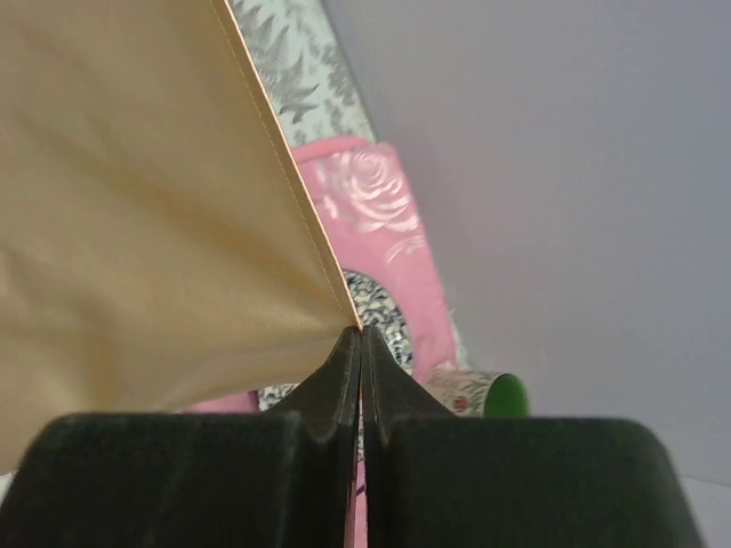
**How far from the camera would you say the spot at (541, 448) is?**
3.2 centimetres.

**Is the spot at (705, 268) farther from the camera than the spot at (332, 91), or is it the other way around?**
The spot at (332, 91).

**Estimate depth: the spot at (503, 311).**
62.4 centimetres.

